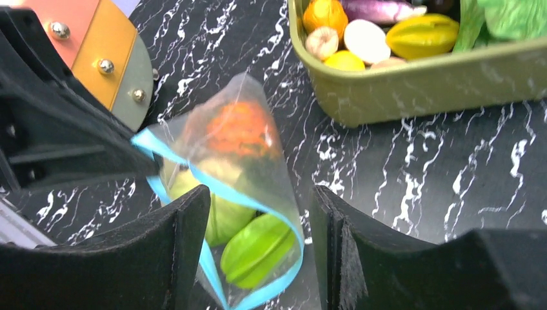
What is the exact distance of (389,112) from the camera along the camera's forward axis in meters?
0.367

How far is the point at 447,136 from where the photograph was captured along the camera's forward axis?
1.299 feet

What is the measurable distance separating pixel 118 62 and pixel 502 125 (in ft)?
1.911

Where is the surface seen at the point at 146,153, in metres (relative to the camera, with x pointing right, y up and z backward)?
(-0.086, 0.003, -0.188)

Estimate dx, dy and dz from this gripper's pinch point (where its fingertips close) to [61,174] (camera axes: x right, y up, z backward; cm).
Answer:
(-13.1, 0.6, -3.2)

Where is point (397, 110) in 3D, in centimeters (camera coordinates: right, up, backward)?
(16.1, 6.2, -36.3)

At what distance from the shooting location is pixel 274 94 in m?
0.491

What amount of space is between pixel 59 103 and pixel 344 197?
1.125 ft

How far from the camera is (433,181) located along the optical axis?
381mm

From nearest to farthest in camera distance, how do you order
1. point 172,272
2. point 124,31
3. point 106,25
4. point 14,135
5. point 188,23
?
point 172,272
point 14,135
point 106,25
point 124,31
point 188,23

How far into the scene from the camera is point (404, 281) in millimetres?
53

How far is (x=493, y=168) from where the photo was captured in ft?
1.207

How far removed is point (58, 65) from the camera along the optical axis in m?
0.173

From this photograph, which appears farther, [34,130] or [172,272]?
[34,130]

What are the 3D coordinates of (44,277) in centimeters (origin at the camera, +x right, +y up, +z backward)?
(-3.5, -1.8, -4.2)

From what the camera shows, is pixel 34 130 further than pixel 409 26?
No

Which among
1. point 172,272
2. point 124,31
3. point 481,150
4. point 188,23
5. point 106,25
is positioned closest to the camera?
point 172,272

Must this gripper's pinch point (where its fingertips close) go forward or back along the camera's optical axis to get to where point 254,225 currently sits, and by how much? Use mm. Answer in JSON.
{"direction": "forward", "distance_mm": 150}

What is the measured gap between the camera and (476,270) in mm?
36

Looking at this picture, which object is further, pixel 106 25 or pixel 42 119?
pixel 106 25

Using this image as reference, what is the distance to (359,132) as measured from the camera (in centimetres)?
43.1

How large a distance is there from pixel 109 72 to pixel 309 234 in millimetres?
387

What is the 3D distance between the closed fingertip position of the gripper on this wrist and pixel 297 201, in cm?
27.5

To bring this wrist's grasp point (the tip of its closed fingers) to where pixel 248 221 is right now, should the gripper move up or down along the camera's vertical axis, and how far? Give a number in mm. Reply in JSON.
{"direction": "down", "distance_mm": 52}

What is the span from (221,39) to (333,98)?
0.331m

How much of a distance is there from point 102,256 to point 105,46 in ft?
1.558

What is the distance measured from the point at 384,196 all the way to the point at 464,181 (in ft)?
0.341
